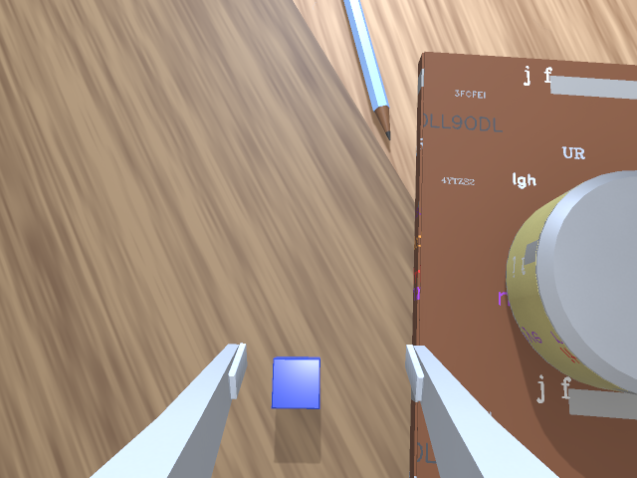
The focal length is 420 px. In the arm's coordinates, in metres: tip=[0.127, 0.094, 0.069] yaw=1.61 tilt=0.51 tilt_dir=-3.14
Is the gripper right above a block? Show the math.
Block: pixel (296, 382)
Where the gripper would land: (323, 350)
Offset right in the image ≈ -0.011 m
Offset up in the image ≈ -0.012 m
Image right, in the arm's axes = (cos(yaw), sin(yaw)) = (cos(1.61), sin(1.61)) = (-0.039, 0.999)
Image up, in the arm's axes = (-sin(yaw), cos(yaw)) = (-0.999, -0.039)
Move = offset right · image right + offset up · image up = -0.011 · (-0.039, 0.999) + (-0.012) · (-0.999, -0.039) = (0.012, -0.011) m
New position = tip + move = (0.127, 0.094) + (0.012, -0.011) = (0.139, 0.083) m
Distance to move = √(0.012² + (-0.011)²) = 0.016 m
Lined up (within 0.02 m)? 0.016 < 0.02, so yes
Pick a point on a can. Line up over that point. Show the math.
Can: pixel (581, 282)
Where the gripper would land: (323, 350)
Offset right in the image ≈ 0.092 m
Offset up in the image ≈ 0.025 m
Image right, in the arm's axes = (cos(yaw), sin(yaw)) = (cos(1.61), sin(1.61)) = (-0.039, 0.999)
Image up, in the arm's axes = (-sin(yaw), cos(yaw)) = (-0.999, -0.039)
Move = offset right · image right + offset up · image up = 0.092 · (-0.039, 0.999) + 0.025 · (-0.999, -0.039) = (-0.029, 0.091) m
New position = tip + move = (0.127, 0.094) + (-0.029, 0.091) = (0.098, 0.185) m
Distance to move = √((-0.029)² + 0.091²) = 0.096 m
Lined up before moving (within 0.02 m)? 0.096 ≥ 0.02, so no
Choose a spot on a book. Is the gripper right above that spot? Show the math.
Book: pixel (472, 221)
Where the gripper would land: (323, 350)
Offset right in the image ≈ 0.067 m
Offset up in the image ≈ 0.058 m
Image right, in the arm's axes = (cos(yaw), sin(yaw)) = (cos(1.61), sin(1.61)) = (-0.039, 0.999)
Image up, in the arm's axes = (-sin(yaw), cos(yaw)) = (-0.999, -0.039)
Move = offset right · image right + offset up · image up = 0.067 · (-0.039, 0.999) + 0.058 · (-0.999, -0.039) = (-0.061, 0.065) m
New position = tip + move = (0.127, 0.094) + (-0.061, 0.065) = (0.066, 0.159) m
Distance to move = √((-0.061)² + 0.065²) = 0.089 m
Lined up (within 0.02 m)? 0.089 ≥ 0.02, so no
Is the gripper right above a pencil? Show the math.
Pencil: pixel (368, 64)
Where the gripper would land: (323, 350)
Offset right in the image ≈ 0.023 m
Offset up in the image ≈ 0.143 m
Image right, in the arm's axes = (cos(yaw), sin(yaw)) = (cos(1.61), sin(1.61)) = (-0.039, 0.999)
Image up, in the arm's axes = (-sin(yaw), cos(yaw)) = (-0.999, -0.039)
Move = offset right · image right + offset up · image up = 0.023 · (-0.039, 0.999) + 0.143 · (-0.999, -0.039) = (-0.144, 0.017) m
New position = tip + move = (0.127, 0.094) + (-0.144, 0.017) = (-0.017, 0.111) m
Distance to move = √((-0.144)² + 0.017²) = 0.145 m
Lined up (within 0.02 m)? 0.145 ≥ 0.02, so no
